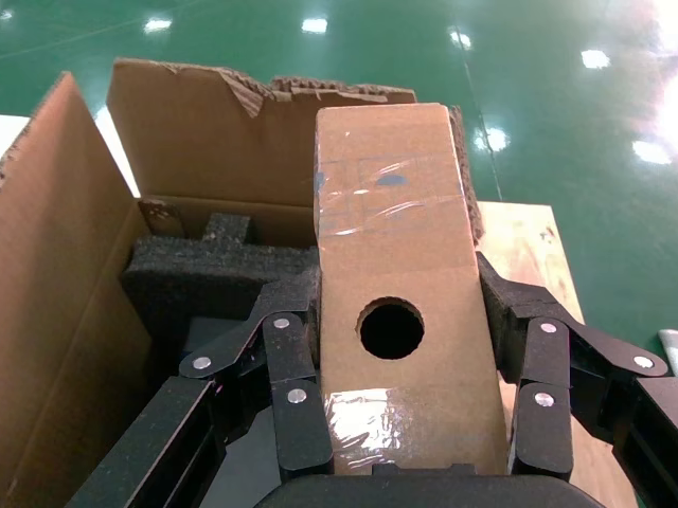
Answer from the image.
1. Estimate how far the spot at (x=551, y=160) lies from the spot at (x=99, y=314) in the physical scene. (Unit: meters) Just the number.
1.64
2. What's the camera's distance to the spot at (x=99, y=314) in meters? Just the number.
0.42
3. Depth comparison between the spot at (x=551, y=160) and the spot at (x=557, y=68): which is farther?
spot at (x=557, y=68)
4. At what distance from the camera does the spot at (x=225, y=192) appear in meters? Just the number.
0.48
